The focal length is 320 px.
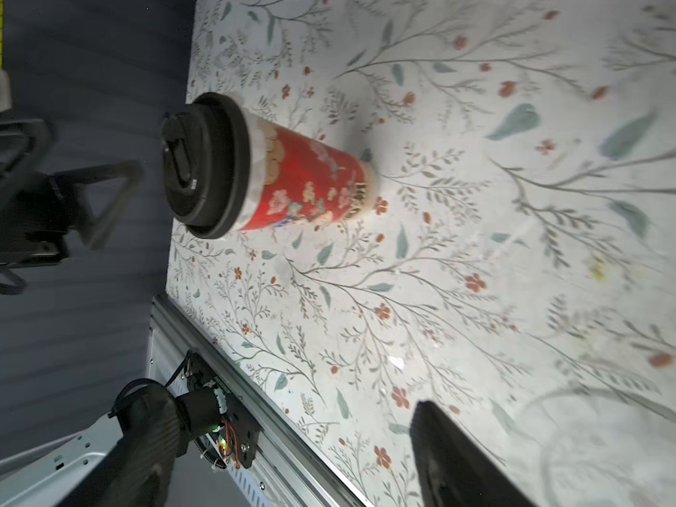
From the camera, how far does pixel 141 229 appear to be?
2.003 feet

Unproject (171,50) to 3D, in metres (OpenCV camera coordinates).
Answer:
(-0.319, -0.361, 0.559)

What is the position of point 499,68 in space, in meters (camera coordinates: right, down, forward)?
(0.121, -0.133, 0.256)

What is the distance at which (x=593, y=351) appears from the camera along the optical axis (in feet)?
0.76

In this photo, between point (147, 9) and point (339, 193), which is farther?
point (147, 9)

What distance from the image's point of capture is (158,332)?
2.188ft

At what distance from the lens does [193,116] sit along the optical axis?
0.18 metres

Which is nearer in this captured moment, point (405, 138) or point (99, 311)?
point (405, 138)

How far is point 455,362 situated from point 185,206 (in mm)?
242

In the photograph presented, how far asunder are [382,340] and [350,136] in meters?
0.20

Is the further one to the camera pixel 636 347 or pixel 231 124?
pixel 636 347

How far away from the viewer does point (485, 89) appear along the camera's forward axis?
0.26m

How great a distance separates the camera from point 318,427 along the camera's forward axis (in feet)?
1.26

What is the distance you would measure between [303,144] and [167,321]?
1.825 feet

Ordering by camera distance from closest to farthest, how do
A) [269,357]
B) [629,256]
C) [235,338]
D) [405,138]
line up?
[629,256], [405,138], [269,357], [235,338]

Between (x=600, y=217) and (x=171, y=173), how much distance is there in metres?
0.28

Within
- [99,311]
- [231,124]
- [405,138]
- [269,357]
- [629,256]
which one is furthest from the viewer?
[99,311]

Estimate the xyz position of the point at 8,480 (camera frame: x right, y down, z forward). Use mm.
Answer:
(-367, 236, 323)

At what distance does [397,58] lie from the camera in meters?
0.31

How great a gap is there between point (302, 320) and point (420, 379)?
0.15 m

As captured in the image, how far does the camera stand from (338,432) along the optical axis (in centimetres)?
36.6

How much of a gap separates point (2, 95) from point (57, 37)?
0.38m

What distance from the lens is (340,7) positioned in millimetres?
343
